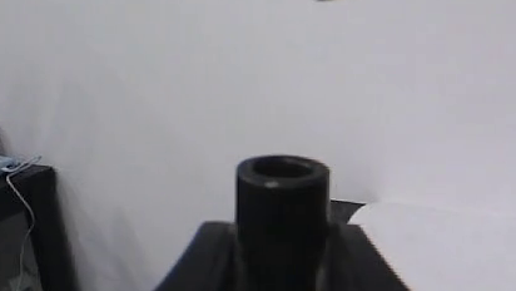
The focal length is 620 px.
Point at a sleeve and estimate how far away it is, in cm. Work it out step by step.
Location: (281, 198)
Edges: (237, 256), (323, 256)
Apparent size = 323 - 237 = 86 px
Physical size ≈ 1.5 cm
Depth = focal length × physical size / apparent size = 620 × 1.5 / 86 = 10.8 cm
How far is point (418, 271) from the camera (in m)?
0.69
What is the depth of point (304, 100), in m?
0.89
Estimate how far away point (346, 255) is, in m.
0.10
